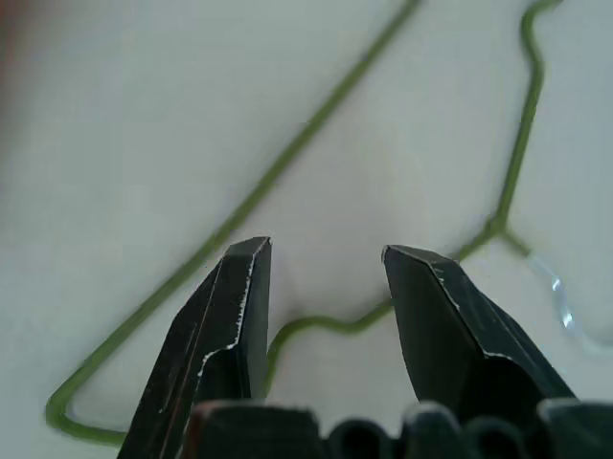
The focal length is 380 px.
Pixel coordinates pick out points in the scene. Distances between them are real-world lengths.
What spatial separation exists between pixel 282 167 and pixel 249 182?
13 mm

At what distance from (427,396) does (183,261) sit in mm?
87

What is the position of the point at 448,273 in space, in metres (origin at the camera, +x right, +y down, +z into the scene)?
(0.029, 0.009, 0.074)

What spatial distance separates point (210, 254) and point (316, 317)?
0.04 meters

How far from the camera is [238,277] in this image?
7.3 cm

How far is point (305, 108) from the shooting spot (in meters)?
0.14

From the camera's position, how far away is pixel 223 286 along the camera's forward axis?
7.2 cm

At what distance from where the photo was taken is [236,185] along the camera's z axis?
134 mm

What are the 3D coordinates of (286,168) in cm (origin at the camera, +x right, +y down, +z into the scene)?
(-0.5, -2.2, 13.9)

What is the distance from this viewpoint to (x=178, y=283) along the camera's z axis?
0.13 meters

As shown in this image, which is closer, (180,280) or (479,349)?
(479,349)

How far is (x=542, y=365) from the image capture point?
0.197ft

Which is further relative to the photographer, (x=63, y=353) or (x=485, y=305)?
(x=63, y=353)

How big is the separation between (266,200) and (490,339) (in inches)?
3.58

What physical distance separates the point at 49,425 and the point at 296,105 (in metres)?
0.13

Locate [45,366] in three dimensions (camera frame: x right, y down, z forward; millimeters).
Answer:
(-77, 42, 112)

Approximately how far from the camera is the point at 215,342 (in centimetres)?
6.1

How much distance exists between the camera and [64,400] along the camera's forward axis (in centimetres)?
11.2

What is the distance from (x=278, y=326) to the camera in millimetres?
131

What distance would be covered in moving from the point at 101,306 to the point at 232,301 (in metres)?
0.07

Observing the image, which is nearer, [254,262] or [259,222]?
[254,262]
